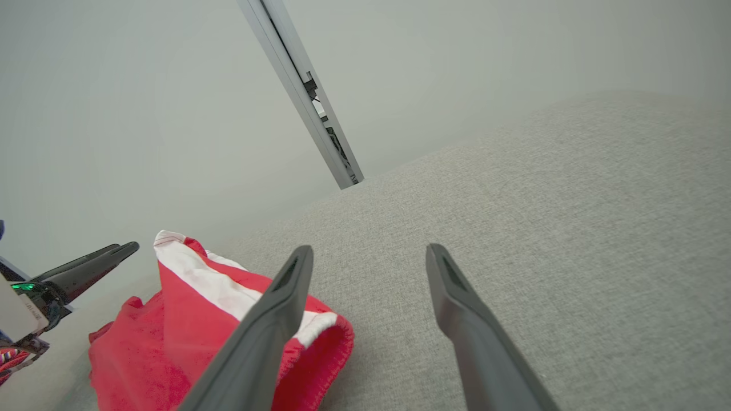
<question>Guess how far the spot at pixel (589,311) is from the lens. Use a full sentence.</question>
<answer>The distance from the camera to the spot at pixel (589,311) is 13.9 cm.</answer>
<question>How far is the spot at pixel (192,205) to the spot at pixel (201,124)? Use a full sentence.</question>
<answer>The actual distance between the spot at pixel (192,205) and the spot at pixel (201,124) is close to 20.8 cm.</answer>
<question>depth from camera for the tilted grey post
Use a full sentence.</question>
<answer>The distance between the camera and the tilted grey post comes out to 56.7 cm.</answer>
